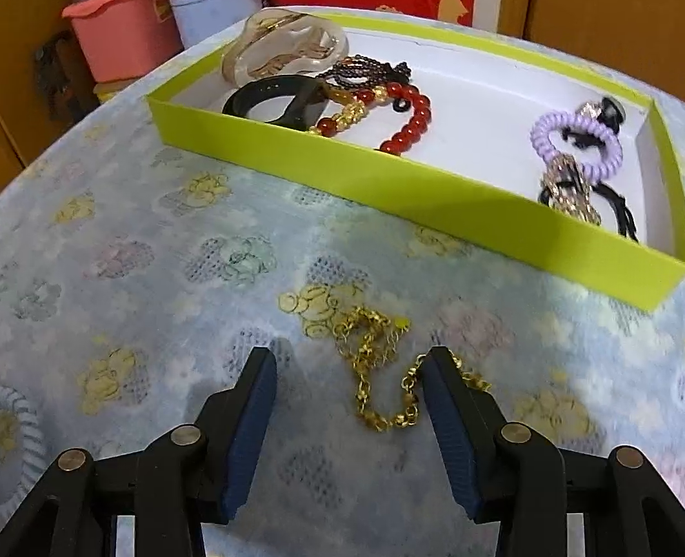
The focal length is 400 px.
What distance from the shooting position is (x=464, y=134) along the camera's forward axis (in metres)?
0.20

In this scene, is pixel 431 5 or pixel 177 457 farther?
pixel 431 5

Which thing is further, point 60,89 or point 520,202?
point 60,89

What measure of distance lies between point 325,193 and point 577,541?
17.2 cm

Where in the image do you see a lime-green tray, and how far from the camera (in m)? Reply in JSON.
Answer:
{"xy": [414, 188], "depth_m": 0.148}

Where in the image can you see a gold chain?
(364,369)

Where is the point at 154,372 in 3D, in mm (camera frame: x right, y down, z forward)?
(-68, 35, 130)

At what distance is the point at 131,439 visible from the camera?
0.12 metres

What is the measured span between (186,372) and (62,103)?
852mm

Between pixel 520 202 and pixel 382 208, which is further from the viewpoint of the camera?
pixel 382 208

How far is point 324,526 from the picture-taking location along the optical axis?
0.10m

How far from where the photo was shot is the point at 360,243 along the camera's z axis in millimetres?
160

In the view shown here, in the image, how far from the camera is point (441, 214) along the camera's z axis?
152 mm

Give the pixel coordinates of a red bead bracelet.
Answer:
(407, 120)

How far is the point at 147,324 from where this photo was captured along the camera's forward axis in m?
0.14

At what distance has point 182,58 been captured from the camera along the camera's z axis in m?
0.31

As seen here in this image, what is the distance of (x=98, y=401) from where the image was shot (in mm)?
123

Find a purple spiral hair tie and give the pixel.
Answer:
(575, 142)

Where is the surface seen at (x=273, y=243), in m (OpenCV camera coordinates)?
(-0.029, -0.015, 0.163)

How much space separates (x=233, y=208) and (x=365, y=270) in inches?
2.76

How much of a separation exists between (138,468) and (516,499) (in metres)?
0.07
